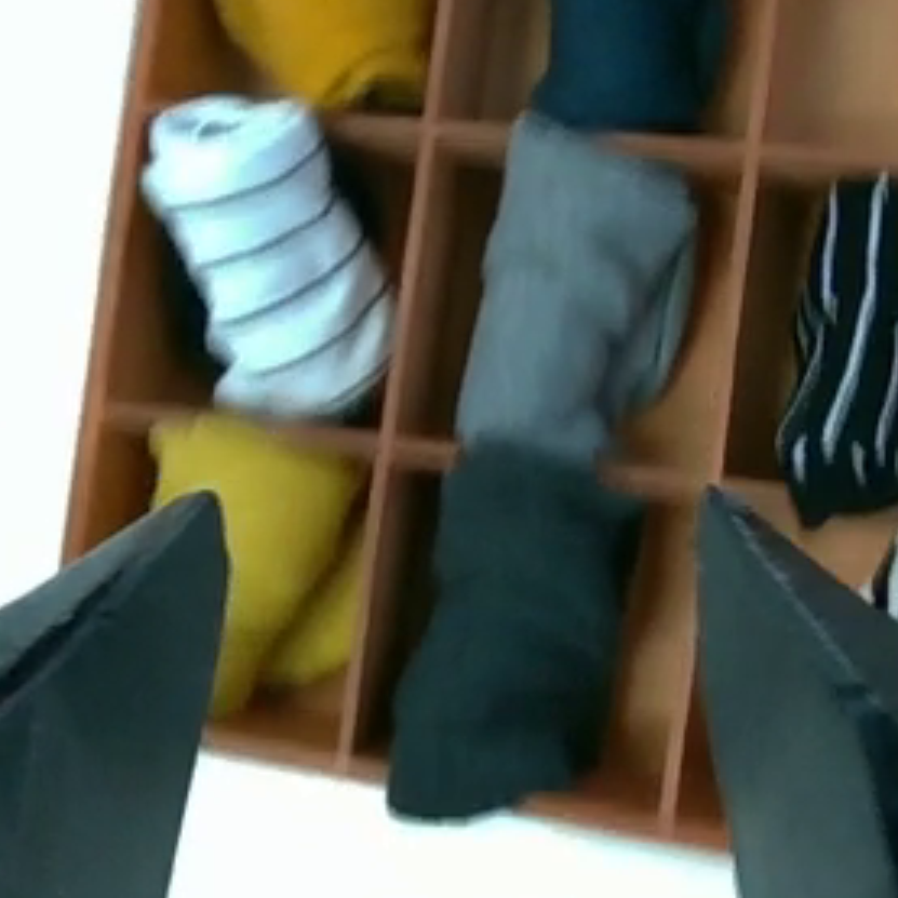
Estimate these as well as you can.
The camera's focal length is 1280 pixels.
If this photo were cut into a left photo and a right photo, which one, left or right, would the white sock seen at (296,293) mostly be missing from?
right

Would a hand coming straight in from the left edge of the frame pass the white sock seen at (296,293)'s horizontal position before reaching the grey sock seen at (591,244)'s?
yes

